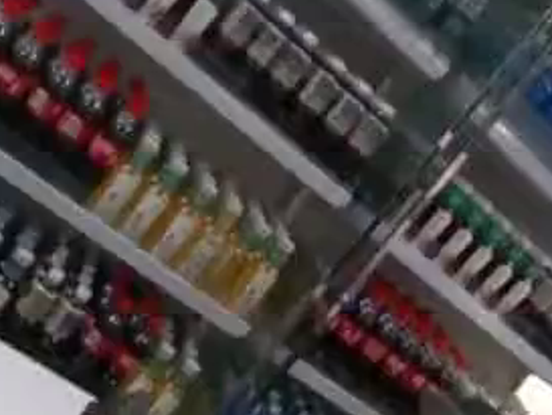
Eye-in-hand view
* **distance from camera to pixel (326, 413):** 168.2 cm
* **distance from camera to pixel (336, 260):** 133.9 cm
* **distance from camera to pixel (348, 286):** 130.7 cm
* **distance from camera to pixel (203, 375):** 147.6 cm
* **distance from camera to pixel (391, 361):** 155.1 cm
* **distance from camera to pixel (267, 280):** 142.7 cm
